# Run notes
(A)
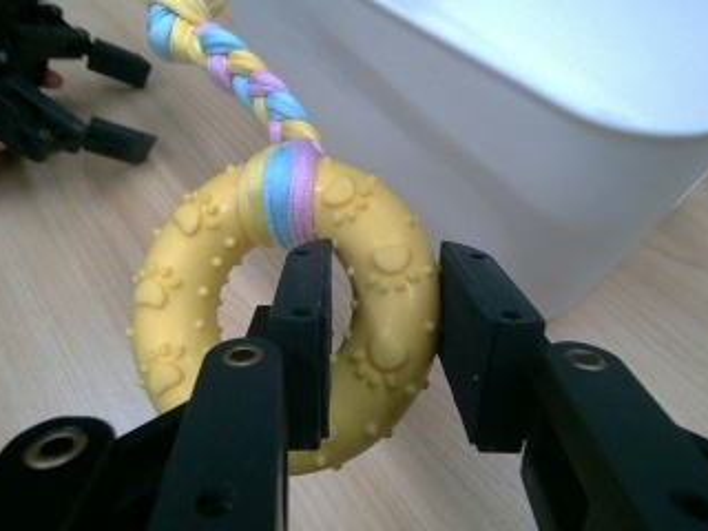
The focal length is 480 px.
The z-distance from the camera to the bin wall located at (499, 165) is 0.159 meters.
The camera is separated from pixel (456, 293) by 0.089 meters.
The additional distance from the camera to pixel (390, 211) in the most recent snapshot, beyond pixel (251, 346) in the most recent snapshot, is 0.028 meters.
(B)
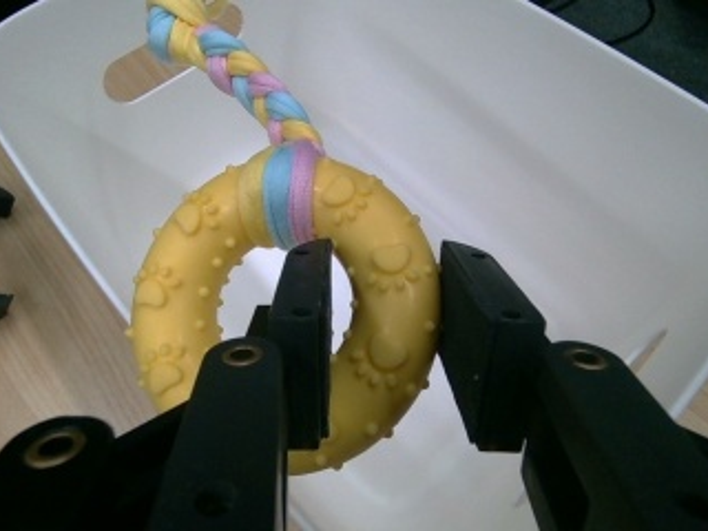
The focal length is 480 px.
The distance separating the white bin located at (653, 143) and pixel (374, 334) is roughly 0.150 meters.
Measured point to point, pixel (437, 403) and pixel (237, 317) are 0.123 meters apart.
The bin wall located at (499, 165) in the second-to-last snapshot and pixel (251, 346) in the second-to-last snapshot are 0.116 meters apart.
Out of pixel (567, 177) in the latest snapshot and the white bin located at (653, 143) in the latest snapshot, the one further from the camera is pixel (567, 177) in the latest snapshot.
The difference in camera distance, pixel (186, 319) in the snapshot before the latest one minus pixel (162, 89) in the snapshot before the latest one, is -0.256 meters.
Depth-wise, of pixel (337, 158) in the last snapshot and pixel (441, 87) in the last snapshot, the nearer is pixel (441, 87) in the last snapshot.
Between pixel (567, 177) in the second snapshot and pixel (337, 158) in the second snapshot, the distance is 0.157 meters.
